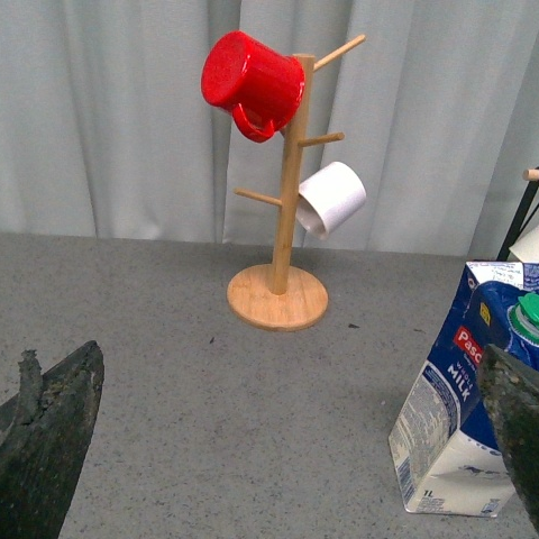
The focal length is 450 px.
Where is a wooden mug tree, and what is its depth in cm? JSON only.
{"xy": [276, 297], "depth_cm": 56.4}
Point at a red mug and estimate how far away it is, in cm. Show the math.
Pixel: (257, 83)
Opposite edges: (205, 64), (296, 110)
Size in pixels = √((296 - 205)² + (110 - 64)²) = 102 px
True size ≈ 9.2 cm
Distance from the camera = focal length · true size / size in pixels = 450 · 9.2 / 102 = 40.6 cm
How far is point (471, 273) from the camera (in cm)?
28.6
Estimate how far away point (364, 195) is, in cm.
51.5
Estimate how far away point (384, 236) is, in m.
0.693
